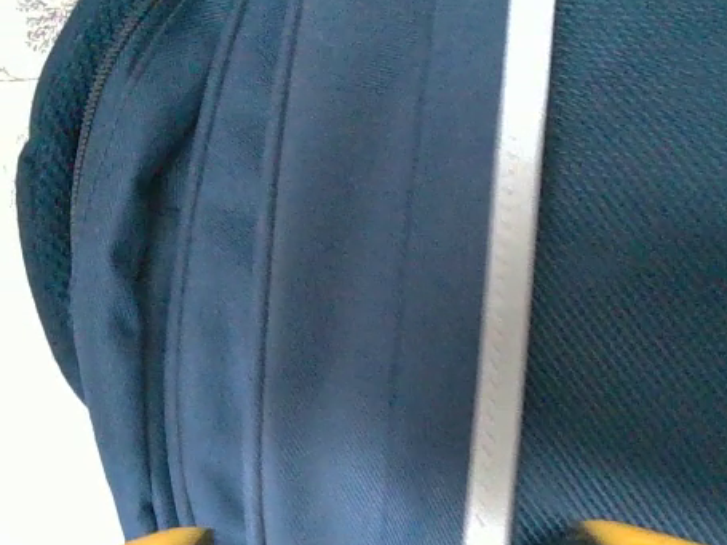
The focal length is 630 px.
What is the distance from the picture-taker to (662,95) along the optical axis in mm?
130

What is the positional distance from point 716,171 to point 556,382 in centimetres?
5.4

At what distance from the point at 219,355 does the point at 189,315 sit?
1.3 cm

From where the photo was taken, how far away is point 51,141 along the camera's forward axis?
0.194 m

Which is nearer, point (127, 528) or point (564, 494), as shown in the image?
point (564, 494)

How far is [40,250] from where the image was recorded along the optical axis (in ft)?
0.635

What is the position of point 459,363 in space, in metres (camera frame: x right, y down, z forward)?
(0.021, 0.020, 0.133)

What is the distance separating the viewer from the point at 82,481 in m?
0.231

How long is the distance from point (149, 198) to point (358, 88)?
6.3cm

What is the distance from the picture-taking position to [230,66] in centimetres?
17.1

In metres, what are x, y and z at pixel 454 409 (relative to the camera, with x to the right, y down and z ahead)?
(0.020, 0.030, 0.132)

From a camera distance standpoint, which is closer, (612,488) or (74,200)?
(612,488)

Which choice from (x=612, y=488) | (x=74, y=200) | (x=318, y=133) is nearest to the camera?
(x=612, y=488)

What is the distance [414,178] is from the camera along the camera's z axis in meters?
0.140

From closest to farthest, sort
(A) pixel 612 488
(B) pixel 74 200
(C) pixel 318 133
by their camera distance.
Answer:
(A) pixel 612 488
(C) pixel 318 133
(B) pixel 74 200

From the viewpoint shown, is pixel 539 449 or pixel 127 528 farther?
pixel 127 528

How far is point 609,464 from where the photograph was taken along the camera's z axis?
12.5cm

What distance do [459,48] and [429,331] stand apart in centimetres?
6.3

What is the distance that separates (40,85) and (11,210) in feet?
0.273

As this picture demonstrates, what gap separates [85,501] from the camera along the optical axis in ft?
0.752

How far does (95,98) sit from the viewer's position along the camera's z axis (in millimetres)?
166

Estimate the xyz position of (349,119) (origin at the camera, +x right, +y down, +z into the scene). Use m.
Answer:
(-0.003, -0.034, 0.144)

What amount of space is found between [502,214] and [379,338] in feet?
0.124
